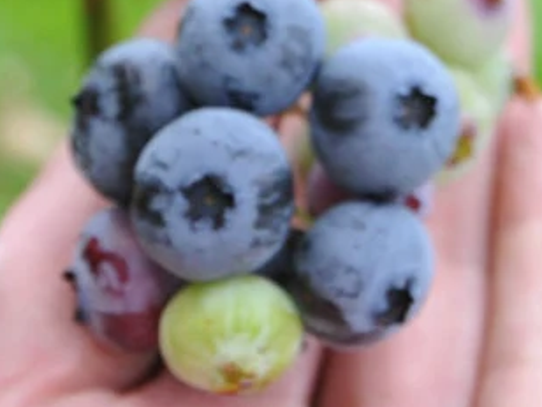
Input: Estimate how far from the lens the unripe green berry at pixel (231, 335) is. Report lengths in millimeters. Answer in JSON.
Output: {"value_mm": 223}
Input: Let me know whether the cluster of blueberries at pixel (270, 196) is farther from the camera than 93 millimeters. Answer in JSON.
Output: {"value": true}
Input: If I'm looking through this camera, how far away is the spot at (46, 295)? Report lengths in millimeters. Answer in JSON.
Output: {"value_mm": 244}
Input: is the spot at (266, 50) further away than 90 millimeters from cam
Answer in JSON.
Output: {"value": true}
Input: Along the viewing direction, how far away is the spot at (264, 55)? Report lengths in millimeters. Answer in JSON.
Output: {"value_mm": 225}
Input: Depth estimate for the spot at (347, 305), please. Report lengths in millimeters. Answer in JSON.
Output: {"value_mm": 226}
Input: distance from the spot at (264, 55) to the cluster of blueberries at pixel (270, 196)? Report lengths in millimeters. Answer in JSON.
Output: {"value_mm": 15}
Input: dist the spot at (266, 50) to the unripe green berry at pixel (231, 335)? Report lengths in millimeters. Answer in JSON.
Output: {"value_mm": 30}
